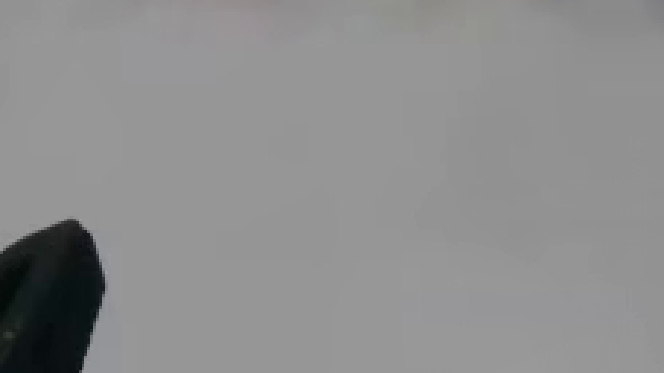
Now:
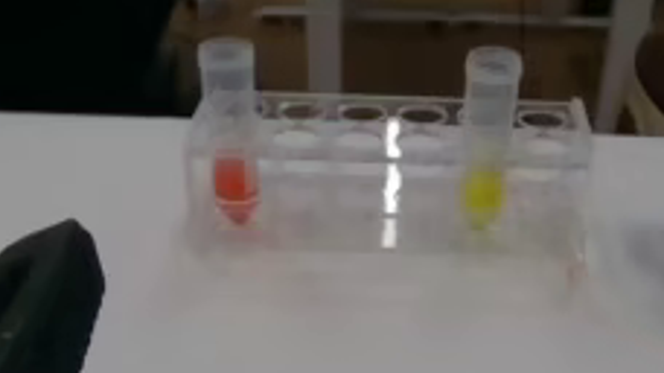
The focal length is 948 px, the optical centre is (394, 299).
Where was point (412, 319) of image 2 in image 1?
[386, 18]
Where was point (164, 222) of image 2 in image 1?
out of view
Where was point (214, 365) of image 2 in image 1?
[164, 60]
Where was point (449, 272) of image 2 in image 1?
out of view
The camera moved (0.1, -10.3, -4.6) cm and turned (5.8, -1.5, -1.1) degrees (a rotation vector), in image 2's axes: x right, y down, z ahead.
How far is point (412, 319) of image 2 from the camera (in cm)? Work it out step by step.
In image 1: (386, 18)
Lens distortion: small
Corrected for the turn = (386, 18) rotated by (-5.8, 1.5, 1.1) degrees = (415, 120)
Shift in y = 120 − 319 = -199 px
Pixels from centre = 120 − 299 = -179 px
Depth = (focal length × move down − pixels from centre × move ahead) / shift = (948 × (-10.3) − (-179) × (-4.6)) / (-199) = (-9764.4 − 823.4) / (-199) = -10587.8 / (-199) = 53.2 cm
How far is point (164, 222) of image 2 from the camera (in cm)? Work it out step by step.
In image 1: out of view, so can't triangulate
Depth by eye ≈ 60.8 cm
